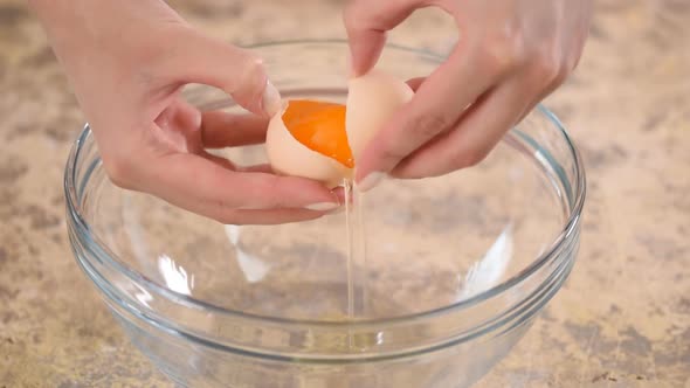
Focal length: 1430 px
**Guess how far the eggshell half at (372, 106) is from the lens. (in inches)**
23.0

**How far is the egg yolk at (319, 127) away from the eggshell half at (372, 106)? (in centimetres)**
2.9

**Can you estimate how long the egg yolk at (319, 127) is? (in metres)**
0.037

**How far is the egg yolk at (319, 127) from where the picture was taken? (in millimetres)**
602

